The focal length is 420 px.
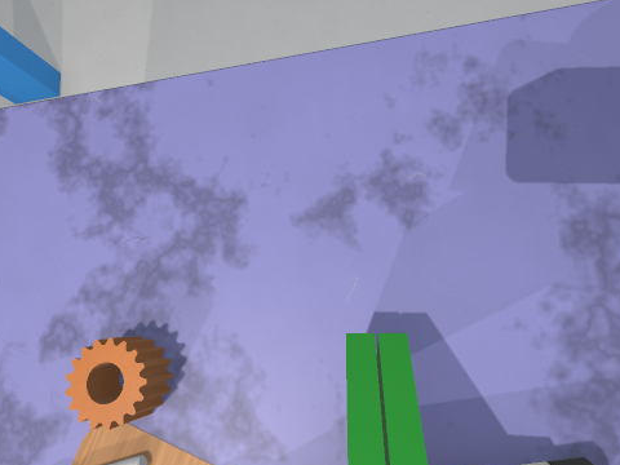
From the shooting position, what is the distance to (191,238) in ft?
0.57

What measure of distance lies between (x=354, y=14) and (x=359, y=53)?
91.4 centimetres

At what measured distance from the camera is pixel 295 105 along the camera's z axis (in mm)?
180

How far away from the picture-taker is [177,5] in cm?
108.0

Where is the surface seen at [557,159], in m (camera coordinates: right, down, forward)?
(0.092, -0.027, 0.156)

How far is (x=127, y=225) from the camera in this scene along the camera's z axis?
0.18 metres

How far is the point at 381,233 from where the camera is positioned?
0.530 feet

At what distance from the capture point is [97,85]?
107.2 centimetres

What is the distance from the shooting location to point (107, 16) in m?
1.11

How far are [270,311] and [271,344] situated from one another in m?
0.01

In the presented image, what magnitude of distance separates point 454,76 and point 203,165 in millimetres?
109

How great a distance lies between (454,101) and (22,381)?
208mm

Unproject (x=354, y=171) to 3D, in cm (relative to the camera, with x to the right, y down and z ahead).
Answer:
(1.8, -2.4, 16.9)

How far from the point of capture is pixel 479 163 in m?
0.16
